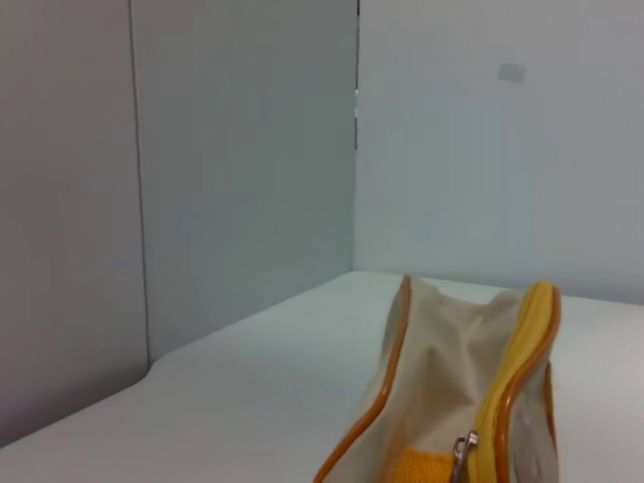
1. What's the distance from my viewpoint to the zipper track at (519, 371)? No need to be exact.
Depth: 8 in.
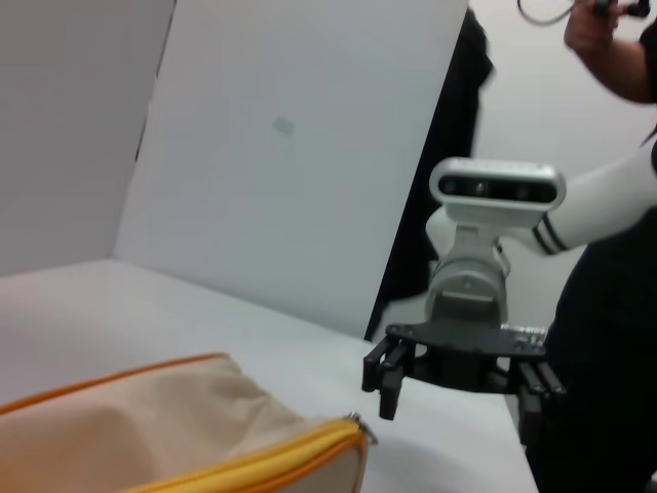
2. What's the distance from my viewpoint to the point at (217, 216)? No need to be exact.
Depth: 36 in.
